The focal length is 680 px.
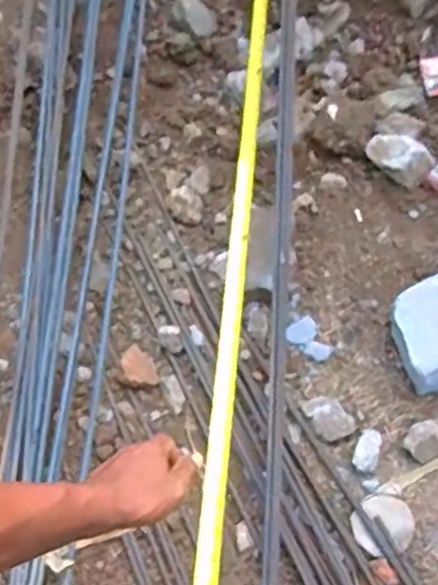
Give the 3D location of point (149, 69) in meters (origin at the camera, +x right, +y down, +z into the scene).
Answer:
(-0.175, -0.569, 1.849)

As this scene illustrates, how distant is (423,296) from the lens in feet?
4.443

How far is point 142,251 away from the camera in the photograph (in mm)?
1595

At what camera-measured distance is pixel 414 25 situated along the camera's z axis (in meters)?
1.834

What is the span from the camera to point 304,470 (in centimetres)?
127.5

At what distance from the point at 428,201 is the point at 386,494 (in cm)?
71.9

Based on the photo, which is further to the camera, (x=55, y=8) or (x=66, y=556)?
(x=55, y=8)

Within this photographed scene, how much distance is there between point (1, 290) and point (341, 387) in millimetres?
752

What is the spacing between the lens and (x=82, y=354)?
140.3cm

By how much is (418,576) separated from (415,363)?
1.298 feet

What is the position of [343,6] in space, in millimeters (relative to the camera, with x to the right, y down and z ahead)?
(337, -760, 1888)

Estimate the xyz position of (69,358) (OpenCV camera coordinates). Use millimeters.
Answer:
(-300, 135, 1393)

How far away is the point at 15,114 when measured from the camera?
5.619 ft

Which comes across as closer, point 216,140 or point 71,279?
point 71,279

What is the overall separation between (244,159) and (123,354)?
2.152 feet

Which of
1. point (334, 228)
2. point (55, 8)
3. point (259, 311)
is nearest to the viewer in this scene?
point (259, 311)

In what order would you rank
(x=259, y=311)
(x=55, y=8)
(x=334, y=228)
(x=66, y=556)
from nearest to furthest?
(x=66, y=556) → (x=259, y=311) → (x=334, y=228) → (x=55, y=8)

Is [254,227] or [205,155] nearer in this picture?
[254,227]

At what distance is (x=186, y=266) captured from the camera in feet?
5.109

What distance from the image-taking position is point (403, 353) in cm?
133.2

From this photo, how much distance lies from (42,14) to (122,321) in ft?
2.832

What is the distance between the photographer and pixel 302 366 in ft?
4.601

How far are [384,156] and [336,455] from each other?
2.383 feet
